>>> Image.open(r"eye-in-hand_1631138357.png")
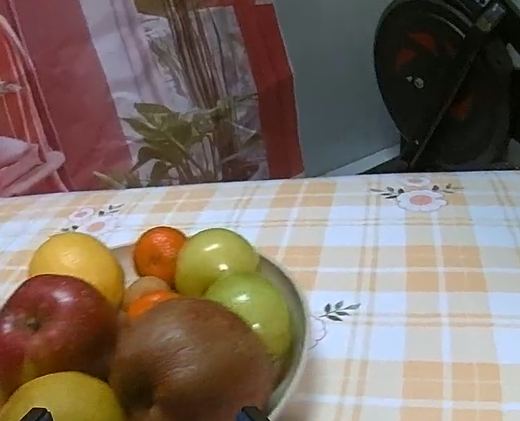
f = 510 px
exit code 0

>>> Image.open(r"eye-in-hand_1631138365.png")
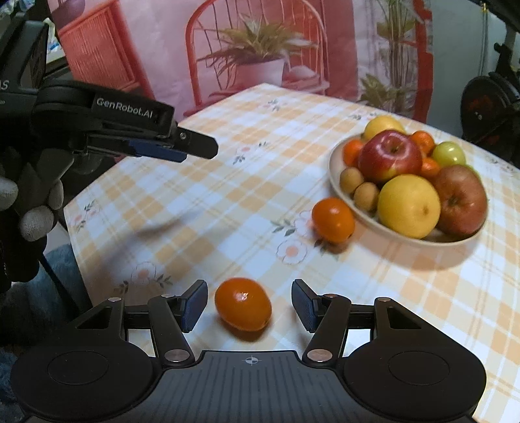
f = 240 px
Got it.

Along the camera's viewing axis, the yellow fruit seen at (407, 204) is 6.1 inches out.
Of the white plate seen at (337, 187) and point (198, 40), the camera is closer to the white plate seen at (337, 187).
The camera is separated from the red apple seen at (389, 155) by 7.6 inches.
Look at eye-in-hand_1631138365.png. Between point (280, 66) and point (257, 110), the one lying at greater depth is point (280, 66).
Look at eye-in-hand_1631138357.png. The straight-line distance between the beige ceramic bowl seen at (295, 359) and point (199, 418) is 2.5 inches.
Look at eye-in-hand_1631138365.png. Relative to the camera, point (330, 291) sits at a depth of 7.1 inches.
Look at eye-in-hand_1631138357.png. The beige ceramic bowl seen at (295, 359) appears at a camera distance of 8.7 inches.
